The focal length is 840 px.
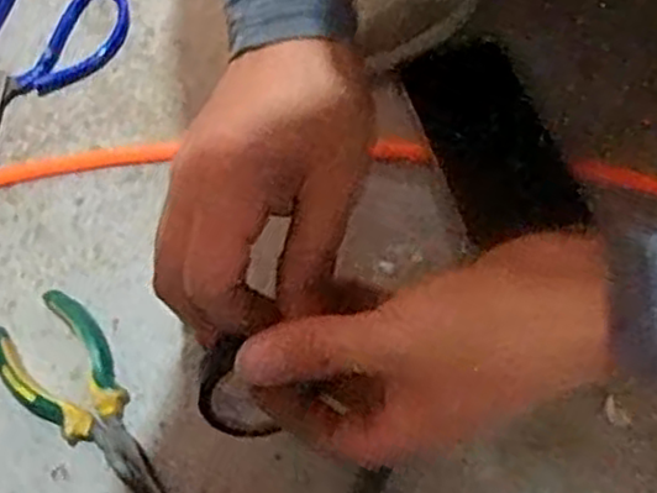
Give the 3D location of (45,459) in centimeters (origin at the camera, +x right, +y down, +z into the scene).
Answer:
(-17.0, 12.7, 50.4)

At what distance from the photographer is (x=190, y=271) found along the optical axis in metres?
0.347

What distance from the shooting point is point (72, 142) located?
57.2 cm

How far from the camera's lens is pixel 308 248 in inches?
14.12

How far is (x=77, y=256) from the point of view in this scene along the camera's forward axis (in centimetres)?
54.6

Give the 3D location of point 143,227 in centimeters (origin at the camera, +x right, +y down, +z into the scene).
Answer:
(-12.0, -1.2, 54.4)

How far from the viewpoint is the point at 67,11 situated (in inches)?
23.70

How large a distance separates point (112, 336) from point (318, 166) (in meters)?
0.233

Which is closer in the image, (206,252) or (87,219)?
(206,252)

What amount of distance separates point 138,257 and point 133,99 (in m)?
0.119

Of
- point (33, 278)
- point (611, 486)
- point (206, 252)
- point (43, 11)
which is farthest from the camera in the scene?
point (43, 11)

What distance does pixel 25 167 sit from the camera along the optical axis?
0.568m

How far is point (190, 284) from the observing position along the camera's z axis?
34.9 centimetres

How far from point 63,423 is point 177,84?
0.239 meters

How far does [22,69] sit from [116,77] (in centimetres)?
6.6

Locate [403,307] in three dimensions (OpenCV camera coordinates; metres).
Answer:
(0.029, 0.023, 0.321)

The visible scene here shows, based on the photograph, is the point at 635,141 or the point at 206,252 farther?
the point at 635,141

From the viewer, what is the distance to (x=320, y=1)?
0.355 meters

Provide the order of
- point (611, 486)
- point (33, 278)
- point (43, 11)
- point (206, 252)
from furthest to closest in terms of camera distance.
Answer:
point (43, 11) → point (33, 278) → point (611, 486) → point (206, 252)

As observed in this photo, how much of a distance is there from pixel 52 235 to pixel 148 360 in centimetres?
11.0

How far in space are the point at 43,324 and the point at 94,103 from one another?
0.519 ft

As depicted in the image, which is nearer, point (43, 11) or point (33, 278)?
point (33, 278)

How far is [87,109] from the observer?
22.83 inches
